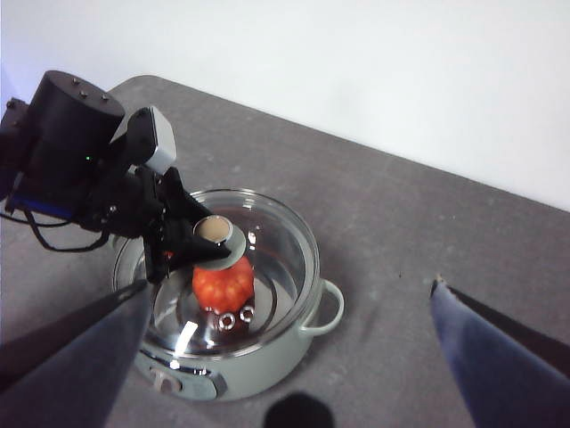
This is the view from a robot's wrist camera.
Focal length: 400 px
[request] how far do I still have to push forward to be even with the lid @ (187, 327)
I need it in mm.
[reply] About 331 millimetres along the axis.
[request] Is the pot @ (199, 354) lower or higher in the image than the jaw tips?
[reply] In the image, the pot @ (199, 354) appears lower than the jaw tips.
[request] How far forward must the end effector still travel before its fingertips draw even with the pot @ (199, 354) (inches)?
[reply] About 8.3 inches along the axis.
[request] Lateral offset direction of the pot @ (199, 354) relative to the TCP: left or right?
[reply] I'd say left.
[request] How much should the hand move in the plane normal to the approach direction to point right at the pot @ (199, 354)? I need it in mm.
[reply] Go 93 millimetres left and 206 millimetres down.
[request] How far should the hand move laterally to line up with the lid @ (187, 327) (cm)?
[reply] 13.9 centimetres left, roughly.
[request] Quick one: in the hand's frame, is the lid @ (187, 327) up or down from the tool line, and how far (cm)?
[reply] It's 26.5 centimetres down.
